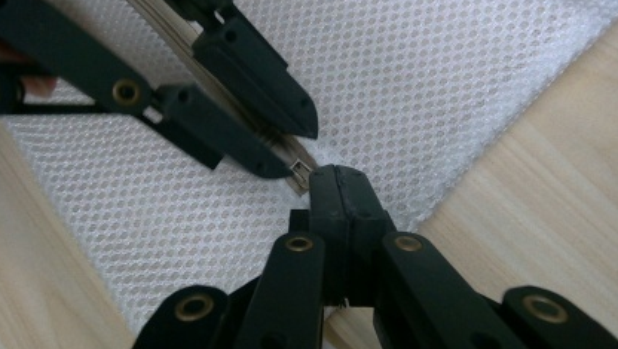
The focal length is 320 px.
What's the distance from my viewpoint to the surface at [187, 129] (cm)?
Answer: About 8.0 centimetres from the camera.
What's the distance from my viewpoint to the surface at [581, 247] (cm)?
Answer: About 10.7 centimetres from the camera.
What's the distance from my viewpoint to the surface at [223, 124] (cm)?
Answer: About 8.2 centimetres from the camera.
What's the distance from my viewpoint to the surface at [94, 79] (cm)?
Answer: About 6.5 centimetres from the camera.
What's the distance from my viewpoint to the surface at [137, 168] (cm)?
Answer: About 12.7 centimetres from the camera.
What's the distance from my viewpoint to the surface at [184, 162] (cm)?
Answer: About 12.5 centimetres from the camera.
